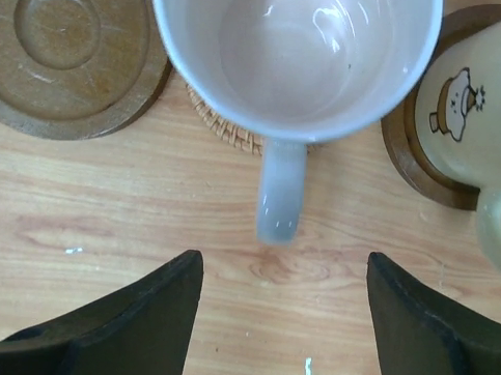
1. By how much, and which way, is the dark brown round coaster seen at (x=468, y=21) off to the side of the gripper? Use meters.
right by 0.094 meters
2. How far forward must the end effector still travel before its fingertips draw level with the dark brown round coaster seen at (x=468, y=21)? Use meters.
about 0.130 meters
